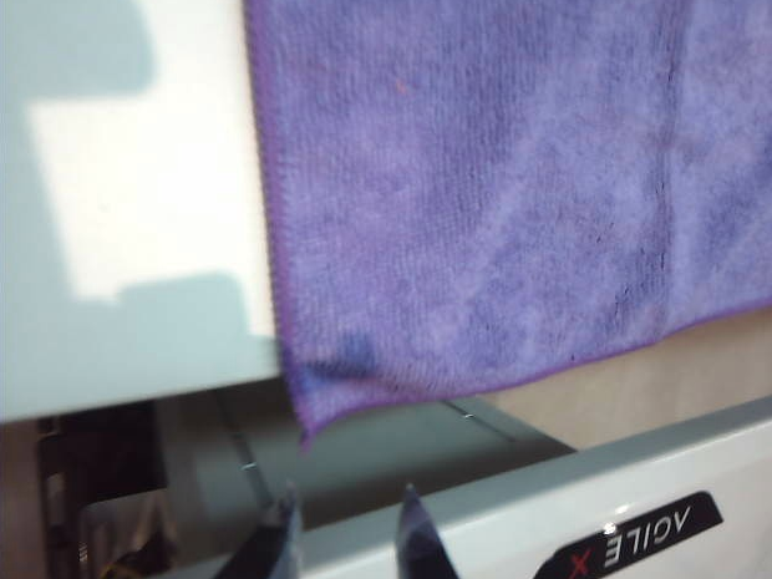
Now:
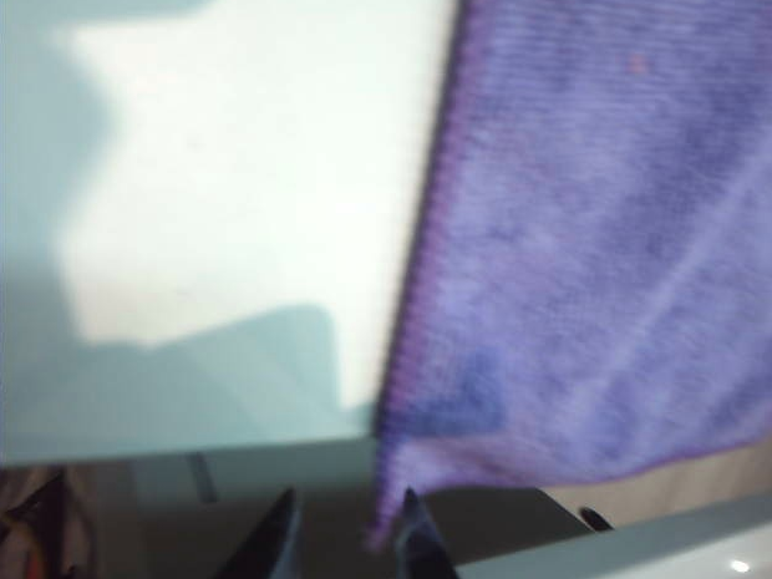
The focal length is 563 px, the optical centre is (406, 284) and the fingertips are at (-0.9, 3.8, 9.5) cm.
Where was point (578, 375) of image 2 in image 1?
[431, 306]
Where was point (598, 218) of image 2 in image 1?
[410, 193]
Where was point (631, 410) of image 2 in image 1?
[501, 327]
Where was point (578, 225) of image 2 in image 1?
[396, 201]
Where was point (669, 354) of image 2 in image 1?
[523, 280]
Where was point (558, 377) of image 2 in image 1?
[414, 310]
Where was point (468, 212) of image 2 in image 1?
[301, 209]
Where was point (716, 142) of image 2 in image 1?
[489, 120]
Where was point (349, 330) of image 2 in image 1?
[250, 291]
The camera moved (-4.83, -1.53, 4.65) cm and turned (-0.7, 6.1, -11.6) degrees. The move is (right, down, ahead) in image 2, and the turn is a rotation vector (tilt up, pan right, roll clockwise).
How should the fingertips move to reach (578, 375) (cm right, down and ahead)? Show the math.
Same point in image 1: (431, 306)
Lens distortion: small
With the camera's turn undone = (431, 306) rotated by (0.7, -6.1, 11.6) degrees = (367, 298)
Shift in x = 367 - 578 = -211 px
Pixels from centre = 367 - 406 = -39 px
Depth = (focal length · move right - pixels from centre · move ahead) / shift = (563 · (-4.83) - (-39) · 4.65) / (-211) = (-2719.29 - (-181.35)) / (-211) = -2537.94 / (-211) = 12.0 cm
Right of the camera = (x - centre x) · depth / focal length = (578 - 406) · 12.0 / 563 = 3.7 cm
Down from the camera = (y - centre y) · depth / focal length = (375 - 284) · 12.0 / 563 = 1.9 cm
Offset = (right, down, depth) - fingertips = (3.7, 1.9, 12.0) - (-0.9, 3.8, 9.5) = (4.6, -1.9, 2.5) cm
Is that point where the fingertips would close? no
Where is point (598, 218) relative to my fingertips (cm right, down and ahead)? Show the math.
Same point in image 1: (410, 193)
Lens distortion: small
With the camera's turn undone = (410, 193) rotated by (0.7, -6.1, 11.6) degrees = (369, 182)
Shift in x = 369 - 598 = -229 px
Pixels from centre = 369 - 406 = -37 px
Depth = (focal length · move right - pixels from centre · move ahead) / shift = (563 · (-4.83) - (-37) · 4.65) / (-229) = (-2719.29 - (-172.05)) / (-229) = -2547.24 / (-229) = 11.1 cm
Right of the camera = (x - centre x) · depth / focal length = (598 - 406) · 11.1 / 563 = 3.8 cm
Down from the camera = (y - centre y) · depth / focal length = (218 - 284) · 11.1 / 563 = -1.3 cm
Offset = (right, down, depth) - fingertips = (3.8, -1.3, 11.1) - (-0.9, 3.8, 9.5) = (4.7, -5.1, 1.6) cm
Is that point where the fingertips would close? no
